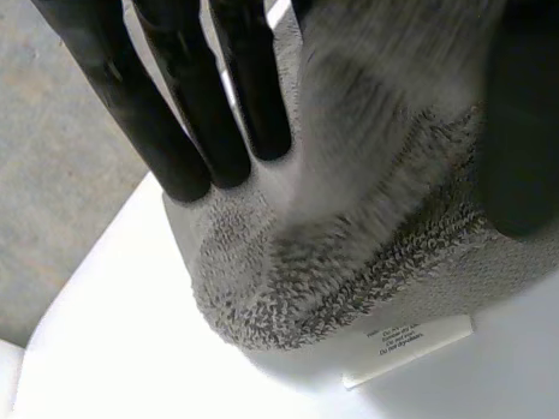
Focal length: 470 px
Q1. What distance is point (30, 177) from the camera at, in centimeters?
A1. About 53.4 centimeters from the camera.

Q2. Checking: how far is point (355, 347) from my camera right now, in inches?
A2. 6.1 inches from the camera.

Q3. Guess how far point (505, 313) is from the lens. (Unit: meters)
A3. 0.122 meters.

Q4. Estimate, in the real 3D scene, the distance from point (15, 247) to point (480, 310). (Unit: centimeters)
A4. My estimate is 54.3 centimeters.

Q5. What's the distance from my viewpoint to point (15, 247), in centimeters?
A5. It's 54.3 centimeters away.

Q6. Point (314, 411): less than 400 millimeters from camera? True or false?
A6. True

